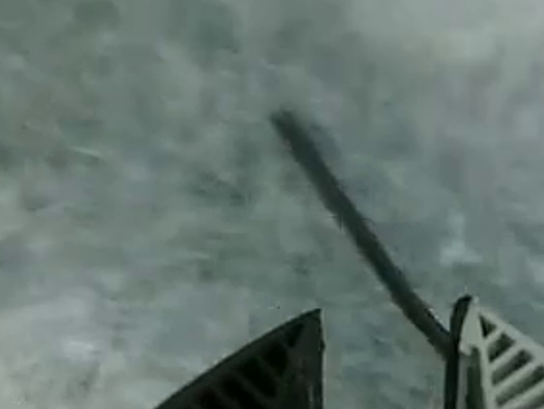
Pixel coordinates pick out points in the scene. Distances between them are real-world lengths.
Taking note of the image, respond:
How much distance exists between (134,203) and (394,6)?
0.052 m

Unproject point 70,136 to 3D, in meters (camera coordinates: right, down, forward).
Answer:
(-0.032, -0.011, 0.144)

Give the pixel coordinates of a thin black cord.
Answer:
[359,224]

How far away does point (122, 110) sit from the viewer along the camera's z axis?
0.465 feet

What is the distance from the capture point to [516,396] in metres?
0.104

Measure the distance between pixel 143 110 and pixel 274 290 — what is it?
3.6cm

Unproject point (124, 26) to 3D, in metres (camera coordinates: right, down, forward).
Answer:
(-0.023, -0.028, 0.139)

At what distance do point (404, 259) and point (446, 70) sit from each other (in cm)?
3.1

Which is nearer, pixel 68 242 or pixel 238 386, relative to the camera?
pixel 238 386

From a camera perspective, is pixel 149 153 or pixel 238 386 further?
pixel 149 153

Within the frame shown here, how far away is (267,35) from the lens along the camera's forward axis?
0.449 ft

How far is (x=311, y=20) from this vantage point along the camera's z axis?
0.444 feet

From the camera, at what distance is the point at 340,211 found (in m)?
0.140

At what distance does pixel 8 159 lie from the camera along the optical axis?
145 millimetres

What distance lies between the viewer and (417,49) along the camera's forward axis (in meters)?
0.134

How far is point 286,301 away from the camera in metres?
0.144
